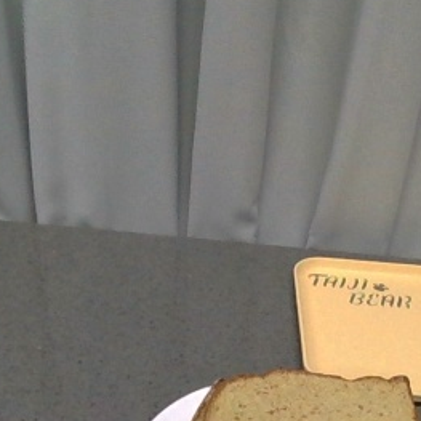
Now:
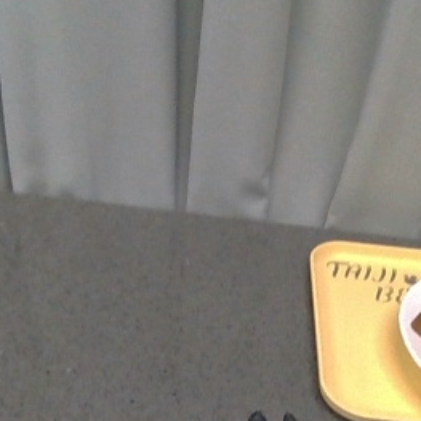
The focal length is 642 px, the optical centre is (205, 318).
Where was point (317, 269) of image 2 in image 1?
[300, 280]
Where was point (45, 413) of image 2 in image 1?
[80, 392]
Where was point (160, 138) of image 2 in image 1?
[165, 174]
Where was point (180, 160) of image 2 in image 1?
[181, 193]
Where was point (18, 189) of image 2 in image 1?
[42, 221]
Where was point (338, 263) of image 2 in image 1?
[318, 275]
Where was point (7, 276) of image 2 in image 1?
[38, 289]
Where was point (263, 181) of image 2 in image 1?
[253, 209]
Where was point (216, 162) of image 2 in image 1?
[213, 193]
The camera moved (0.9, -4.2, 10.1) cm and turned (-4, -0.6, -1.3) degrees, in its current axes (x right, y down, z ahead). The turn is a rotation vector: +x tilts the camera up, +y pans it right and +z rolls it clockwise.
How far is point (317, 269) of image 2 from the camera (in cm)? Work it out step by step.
Match in image 1: (300, 280)
Lens distortion: small
With the camera's turn undone = (300, 280) rotated by (4, 0.6, 1.3) degrees = (309, 237)
Disparity in y = 237 − 269 = -32 px
Pixels from centre = 237 − 318 = -81 px
Depth = (focal length × move down − pixels from centre × move ahead) ÷ disparity = (642 × (-4.2) − (-81) × 10.1) ÷ (-32) = (-2696.4 − (-818.1)) ÷ (-32) = -1878.3 ÷ (-32) = 58.7 cm
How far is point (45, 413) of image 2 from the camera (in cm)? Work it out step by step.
Match in image 1: (80, 392)
Lens distortion: small
With the camera's turn undone = (80, 392) rotated by (4, 0.6, 1.3) degrees = (86, 344)
Disparity in y = 344 − 413 = -69 px
Pixels from centre = 344 − 318 = 26 px
Depth = (focal length × move down − pixels from centre × move ahead) ÷ disparity = (642 × (-4.2) − 26 × 10.1) ÷ (-69) = (-2696.4 − 262.6) ÷ (-69) = -2959 ÷ (-69) = 42.9 cm
